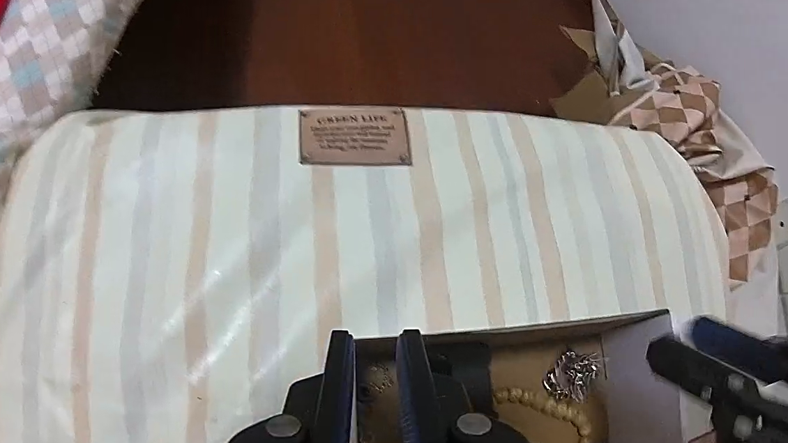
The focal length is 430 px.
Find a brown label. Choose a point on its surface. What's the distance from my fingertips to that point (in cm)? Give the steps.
Where the fingertips would meet: at (367, 342), depth ≈ 13.1 cm
Brown label: at (347, 136), depth ≈ 28.4 cm
Forward = object depth − fingertip depth = 28.4 − 13.1 = 15.3 cm
Right of the fingertips ≈ -1.4 cm
Down from the fingertips ≈ -9.9 cm
Distance = √(forward² + right² + down²) = √(15.3² + (-1.4)² + (-9.9)²) = 18.3 cm
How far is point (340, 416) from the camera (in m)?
0.080
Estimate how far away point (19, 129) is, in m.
0.257
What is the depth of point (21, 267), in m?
0.225
